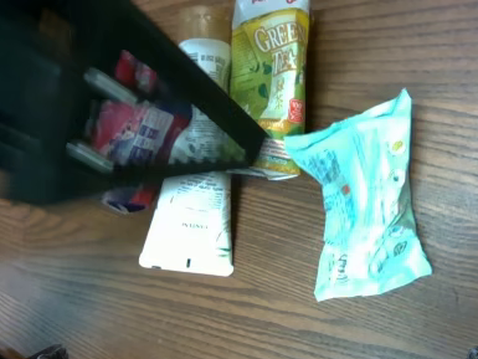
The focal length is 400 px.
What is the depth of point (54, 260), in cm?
46.5
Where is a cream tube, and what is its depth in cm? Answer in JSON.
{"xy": [189, 244], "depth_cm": 32.9}
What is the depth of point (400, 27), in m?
0.279
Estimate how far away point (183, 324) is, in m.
0.372
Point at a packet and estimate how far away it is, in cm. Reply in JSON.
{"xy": [351, 154], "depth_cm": 25.5}
